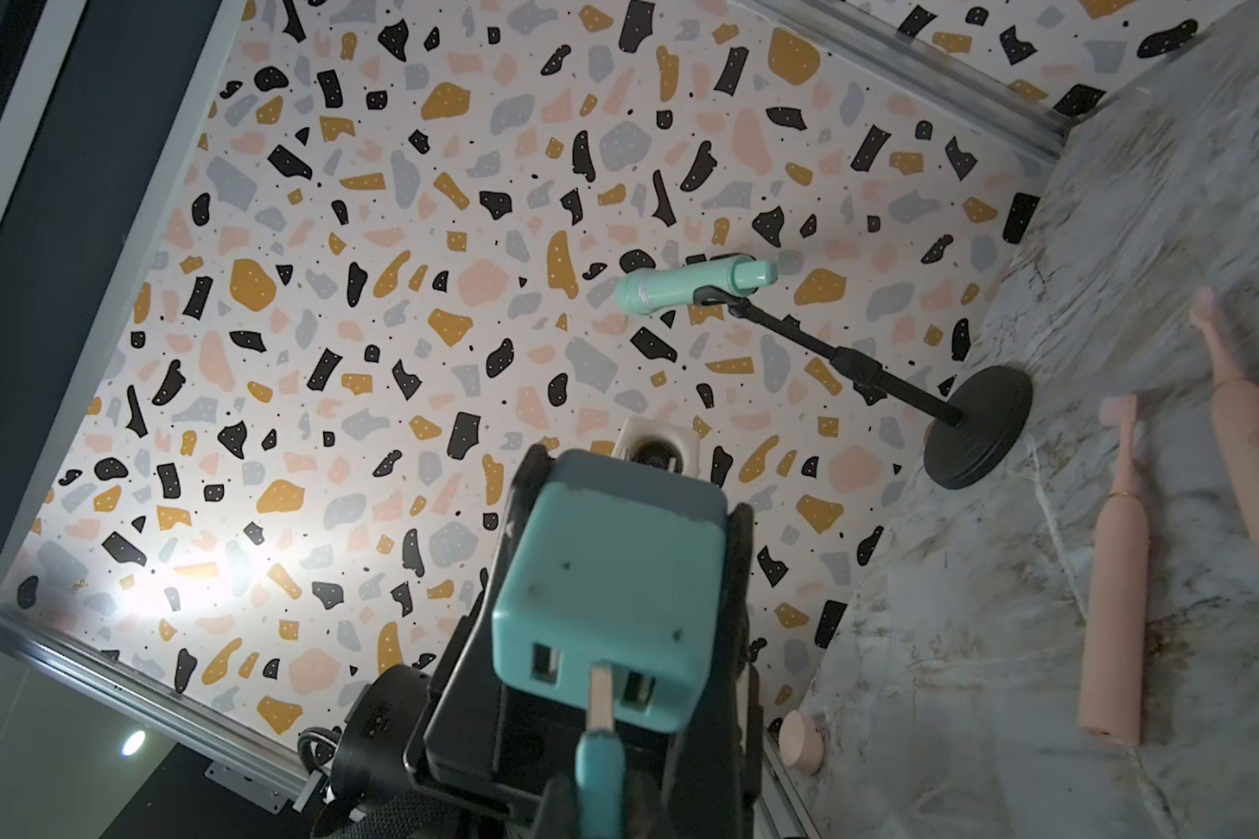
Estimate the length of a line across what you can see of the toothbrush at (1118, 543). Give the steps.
Real size: about 20.6 cm
Opposite edges: (1108, 739), (1127, 395)
Size in the image = sqrt((1127 - 1108)^2 + (739 - 395)^2) = 345 px
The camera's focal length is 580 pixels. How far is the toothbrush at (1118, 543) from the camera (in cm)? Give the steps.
Depth = focal length * real size / size in the image = 580 * 20.6 / 345 = 34.6 cm
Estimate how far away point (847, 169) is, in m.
0.69
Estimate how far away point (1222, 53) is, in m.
0.45
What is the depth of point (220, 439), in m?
0.73
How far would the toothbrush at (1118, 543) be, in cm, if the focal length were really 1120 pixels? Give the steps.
Depth = focal length * real size / size in the image = 1120 * 20.6 / 345 = 66.9 cm
